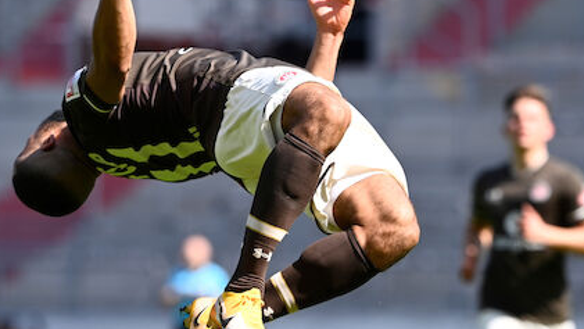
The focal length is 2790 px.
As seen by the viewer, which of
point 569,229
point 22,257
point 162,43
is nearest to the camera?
point 569,229

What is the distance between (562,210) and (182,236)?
1222 centimetres

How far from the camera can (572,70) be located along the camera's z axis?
3100 centimetres

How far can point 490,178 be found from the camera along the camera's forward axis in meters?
17.4

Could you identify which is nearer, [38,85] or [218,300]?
[218,300]

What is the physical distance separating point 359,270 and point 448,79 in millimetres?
22123

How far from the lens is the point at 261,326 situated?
9.74 m

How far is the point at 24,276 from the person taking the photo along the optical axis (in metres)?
30.3

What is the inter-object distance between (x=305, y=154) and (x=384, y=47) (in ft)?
76.0

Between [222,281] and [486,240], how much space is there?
247 inches

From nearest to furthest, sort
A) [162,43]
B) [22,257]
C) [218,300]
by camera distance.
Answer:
[218,300] < [22,257] < [162,43]

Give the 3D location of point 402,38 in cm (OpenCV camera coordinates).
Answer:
(130, -148, 3274)

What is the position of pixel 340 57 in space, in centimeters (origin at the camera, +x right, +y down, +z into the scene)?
(61, -134, 3502)

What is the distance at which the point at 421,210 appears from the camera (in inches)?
1136

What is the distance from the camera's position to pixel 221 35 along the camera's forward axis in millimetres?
33122

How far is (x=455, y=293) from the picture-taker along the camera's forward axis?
28.1 metres

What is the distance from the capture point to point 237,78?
1086 centimetres

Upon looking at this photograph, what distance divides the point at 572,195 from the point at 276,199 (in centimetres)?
704

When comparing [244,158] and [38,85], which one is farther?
[38,85]

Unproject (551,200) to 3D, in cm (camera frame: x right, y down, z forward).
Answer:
(158, 22, 1698)

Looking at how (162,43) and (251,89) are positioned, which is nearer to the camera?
(251,89)

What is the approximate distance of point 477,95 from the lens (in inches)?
1256

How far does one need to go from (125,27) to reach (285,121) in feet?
2.27
